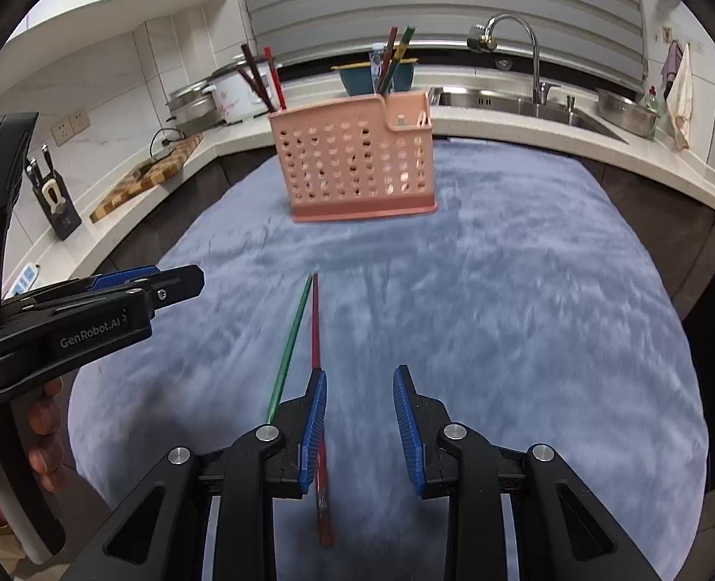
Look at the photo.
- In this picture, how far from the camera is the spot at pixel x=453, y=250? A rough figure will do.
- 287mm
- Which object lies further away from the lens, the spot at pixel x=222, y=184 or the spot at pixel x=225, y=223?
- the spot at pixel x=222, y=184
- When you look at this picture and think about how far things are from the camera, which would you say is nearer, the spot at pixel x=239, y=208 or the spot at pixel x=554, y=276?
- the spot at pixel x=554, y=276
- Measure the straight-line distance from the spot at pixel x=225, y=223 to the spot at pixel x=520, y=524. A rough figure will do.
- 480mm
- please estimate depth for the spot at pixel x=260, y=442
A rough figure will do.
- 72mm
